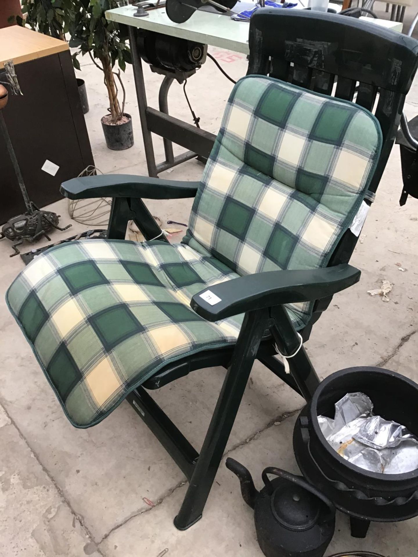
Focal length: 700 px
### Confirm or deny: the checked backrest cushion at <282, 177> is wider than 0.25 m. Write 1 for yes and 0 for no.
1

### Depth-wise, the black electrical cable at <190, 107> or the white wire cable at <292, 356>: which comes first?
the white wire cable

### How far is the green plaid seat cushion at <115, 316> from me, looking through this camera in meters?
1.50 m

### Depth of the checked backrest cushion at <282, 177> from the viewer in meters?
1.66 m

